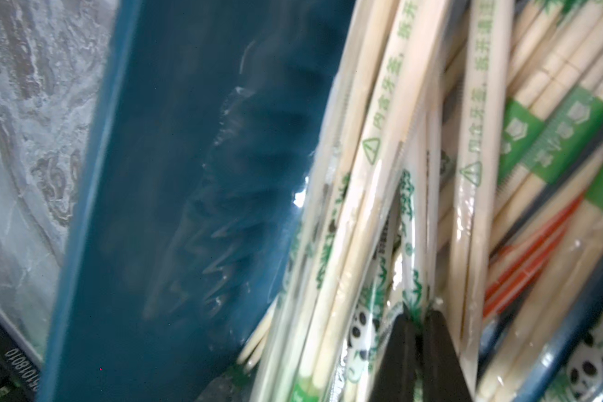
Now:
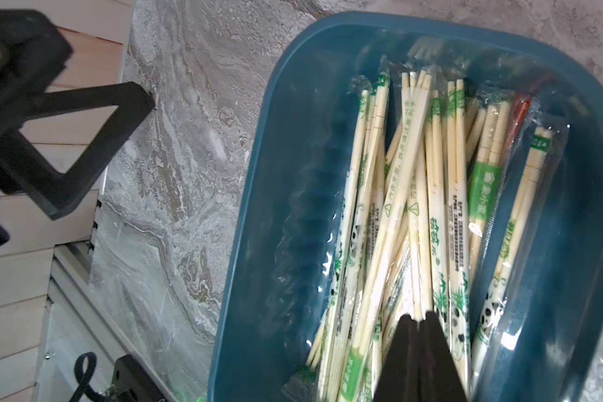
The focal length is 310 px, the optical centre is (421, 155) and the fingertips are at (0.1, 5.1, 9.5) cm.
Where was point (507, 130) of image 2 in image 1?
out of view
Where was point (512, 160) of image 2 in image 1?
out of view
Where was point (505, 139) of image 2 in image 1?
out of view
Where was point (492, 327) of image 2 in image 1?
[595, 395]
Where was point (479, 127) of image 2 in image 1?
out of view
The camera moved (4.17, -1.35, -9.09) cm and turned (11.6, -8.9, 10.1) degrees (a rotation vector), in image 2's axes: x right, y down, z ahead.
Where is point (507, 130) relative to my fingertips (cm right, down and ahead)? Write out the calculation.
Match in image 1: out of view, so can't triangulate
Depth ≈ 15.7 cm
Right of the camera = (x − centre x) × depth / focal length = (507 − 421) × 15.7 / 310 = 4.4 cm
Down from the camera = (y − centre y) × depth / focal length = (130 − 155) × 15.7 / 310 = -1.3 cm
From the fingertips = (right, down, depth) − fingertips = (4.4, -1.3, 15.7) − (0.1, 5.1, 9.5) = (4.3, -6.4, 6.2) cm
Would the fingertips close on that exact spot? no
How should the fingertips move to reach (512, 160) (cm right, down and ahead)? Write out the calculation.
Match in image 1: out of view, so can't triangulate
Depth ≈ 15.9 cm
Right of the camera = (x − centre x) × depth / focal length = (512 − 421) × 15.9 / 310 = 4.7 cm
Down from the camera = (y − centre y) × depth / focal length = (160 − 155) × 15.9 / 310 = 0.3 cm
From the fingertips = (right, down, depth) − fingertips = (4.7, 0.3, 15.9) − (0.1, 5.1, 9.5) = (4.6, -4.8, 6.4) cm
Would the fingertips close on that exact spot? no
